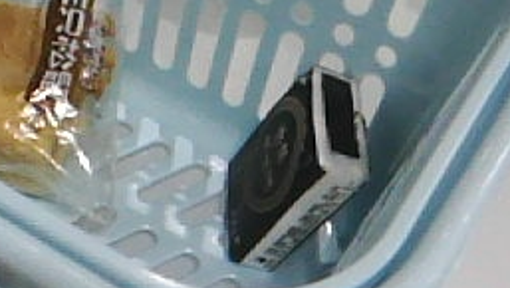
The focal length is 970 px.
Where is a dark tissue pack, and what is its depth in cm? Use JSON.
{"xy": [298, 167], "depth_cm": 37.7}
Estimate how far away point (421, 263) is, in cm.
22.1
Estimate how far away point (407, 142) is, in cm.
38.3
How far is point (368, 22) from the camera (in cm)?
37.8
